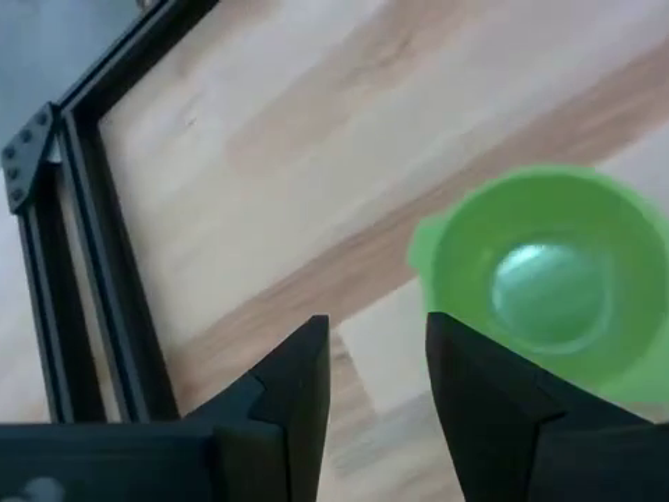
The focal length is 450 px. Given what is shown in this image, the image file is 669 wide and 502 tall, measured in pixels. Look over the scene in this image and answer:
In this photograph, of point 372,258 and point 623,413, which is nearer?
point 623,413

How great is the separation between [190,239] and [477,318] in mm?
180

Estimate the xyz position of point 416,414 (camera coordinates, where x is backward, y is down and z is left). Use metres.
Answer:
(-0.188, 0.069, -0.034)

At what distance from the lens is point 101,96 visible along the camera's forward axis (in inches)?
13.03

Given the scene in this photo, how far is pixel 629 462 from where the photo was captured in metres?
0.042

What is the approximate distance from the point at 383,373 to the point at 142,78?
0.271 meters

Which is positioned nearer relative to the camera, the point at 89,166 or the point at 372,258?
the point at 372,258

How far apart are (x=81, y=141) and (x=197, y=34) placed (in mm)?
111

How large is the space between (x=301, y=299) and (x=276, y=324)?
19 millimetres

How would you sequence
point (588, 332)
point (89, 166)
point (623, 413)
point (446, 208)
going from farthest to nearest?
point (89, 166)
point (446, 208)
point (588, 332)
point (623, 413)

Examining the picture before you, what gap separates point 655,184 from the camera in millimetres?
164

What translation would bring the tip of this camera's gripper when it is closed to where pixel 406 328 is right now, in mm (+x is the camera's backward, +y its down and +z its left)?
(-88, 14, -21)

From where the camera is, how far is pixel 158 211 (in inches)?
11.37

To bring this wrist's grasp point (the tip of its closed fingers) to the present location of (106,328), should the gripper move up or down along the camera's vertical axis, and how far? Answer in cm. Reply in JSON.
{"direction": "down", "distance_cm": 2.4}

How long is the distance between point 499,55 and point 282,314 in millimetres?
159

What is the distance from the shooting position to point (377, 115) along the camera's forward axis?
8.91 inches

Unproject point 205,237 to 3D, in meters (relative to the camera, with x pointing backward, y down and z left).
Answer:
(-0.264, -0.008, 0.076)

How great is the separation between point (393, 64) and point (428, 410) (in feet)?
0.544

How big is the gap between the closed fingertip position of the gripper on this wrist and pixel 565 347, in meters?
0.076

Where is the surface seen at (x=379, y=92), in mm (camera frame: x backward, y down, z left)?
(-228, -80, -23)

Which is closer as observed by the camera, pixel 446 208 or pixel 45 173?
pixel 446 208

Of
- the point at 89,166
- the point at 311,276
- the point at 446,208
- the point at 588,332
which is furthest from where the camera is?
the point at 89,166

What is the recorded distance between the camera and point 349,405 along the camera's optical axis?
0.202m

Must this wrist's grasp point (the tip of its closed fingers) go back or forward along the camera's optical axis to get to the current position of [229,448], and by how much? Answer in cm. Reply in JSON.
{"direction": "back", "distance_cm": 7.3}

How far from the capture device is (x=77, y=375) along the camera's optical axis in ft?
0.886

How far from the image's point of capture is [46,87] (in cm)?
221.3

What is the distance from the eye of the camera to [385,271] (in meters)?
0.207
